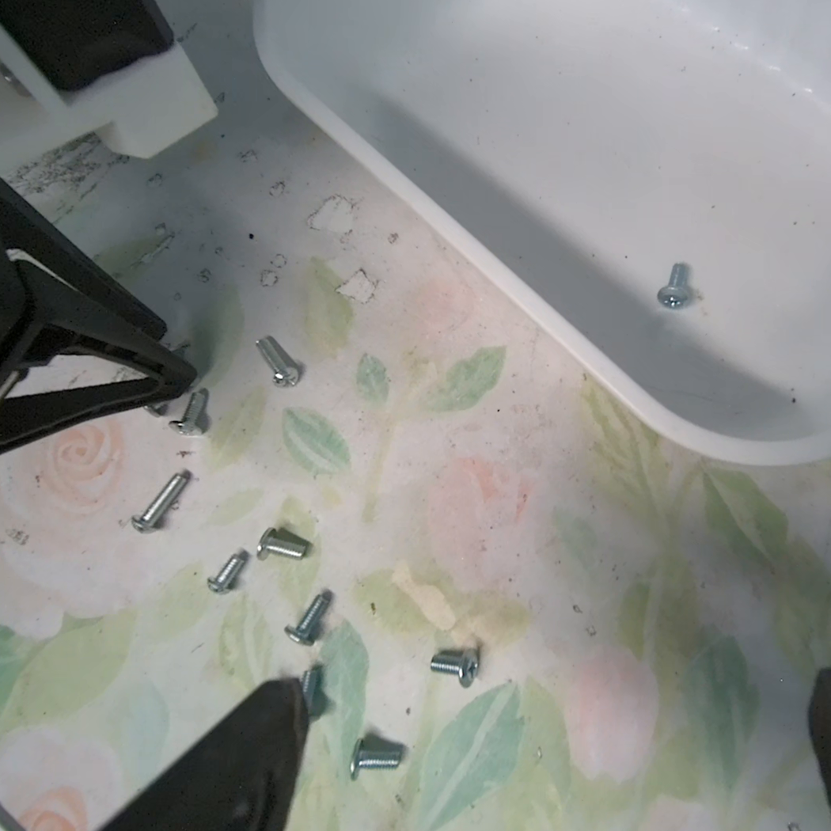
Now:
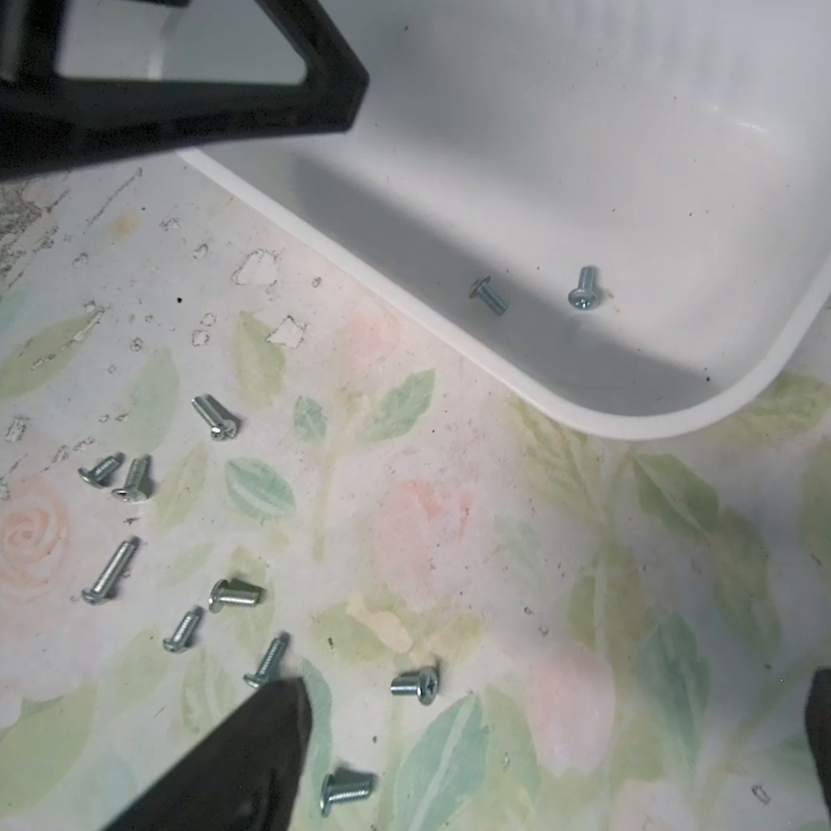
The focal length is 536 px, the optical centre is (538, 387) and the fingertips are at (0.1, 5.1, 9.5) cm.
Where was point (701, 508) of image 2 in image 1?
[769, 533]
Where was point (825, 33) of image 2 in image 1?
out of view
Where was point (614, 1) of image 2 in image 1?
out of view
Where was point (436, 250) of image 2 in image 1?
[520, 222]
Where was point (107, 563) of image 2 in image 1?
[157, 492]
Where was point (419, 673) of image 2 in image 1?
[461, 654]
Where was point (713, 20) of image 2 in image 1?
out of view
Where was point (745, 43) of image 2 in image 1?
out of view
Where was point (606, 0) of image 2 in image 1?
out of view
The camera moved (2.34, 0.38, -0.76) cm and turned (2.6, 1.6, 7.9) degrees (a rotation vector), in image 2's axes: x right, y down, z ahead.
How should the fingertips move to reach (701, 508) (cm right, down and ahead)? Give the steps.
Same point in image 1: (769, 533)
Lens distortion: small
With the camera's turn undone = (769, 533) rotated by (-2.6, -1.6, -7.9) degrees = (774, 525)
Shift in x = 774 - 701 = 73 px
Pixels from centre = 774 - 538 = 236 px
Depth = (focal length · move right - pixels from centre · move ahead) / shift = (536 · 2.34 - 236 · (-0.76)) / 73 = (1254.24 - (-179.36)) / 73 = 1433.6 / 73 = 19.6 cm
Right of the camera ≈ 6.0 cm
Down from the camera ≈ 4.1 cm
From the fingertips = (right, down, depth) - fingertips = (6.0, 4.1, 19.6) - (0.1, 5.1, 9.5) = (5.9, -1.0, 10.1) cm
Between the fingers? no
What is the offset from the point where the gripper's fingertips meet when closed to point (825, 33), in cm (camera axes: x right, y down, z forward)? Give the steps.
Same point in image 1: out of view, so can't triangulate
Estimated depth ≈ 18.4 cm
Right of the camera ≈ 9.9 cm
Down from the camera ≈ -11.4 cm
From the fingertips = (right, down, depth) - fingertips = (9.9, -11.4, 18.4) - (0.1, 5.1, 9.5) = (9.8, -16.5, 8.9) cm
Between the fingers? no
